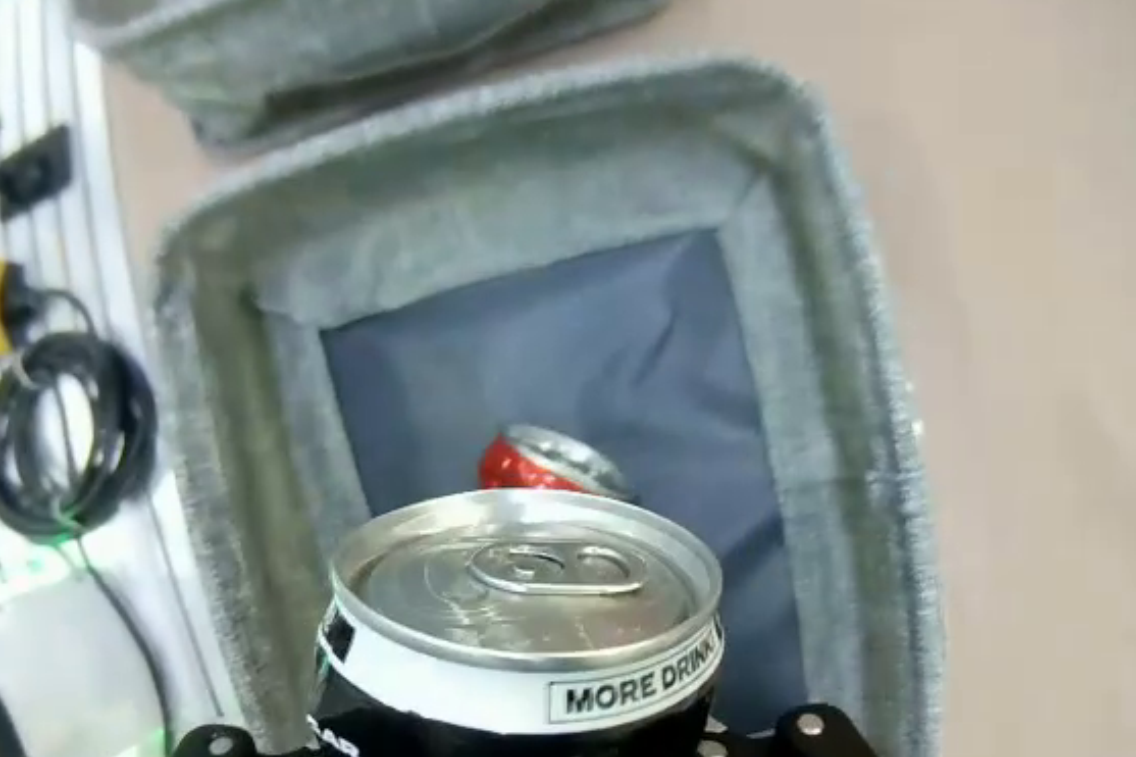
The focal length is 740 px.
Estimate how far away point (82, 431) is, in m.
0.47
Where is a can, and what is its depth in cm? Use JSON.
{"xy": [523, 643], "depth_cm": 10.2}
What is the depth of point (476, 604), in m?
0.11
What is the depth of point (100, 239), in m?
0.46
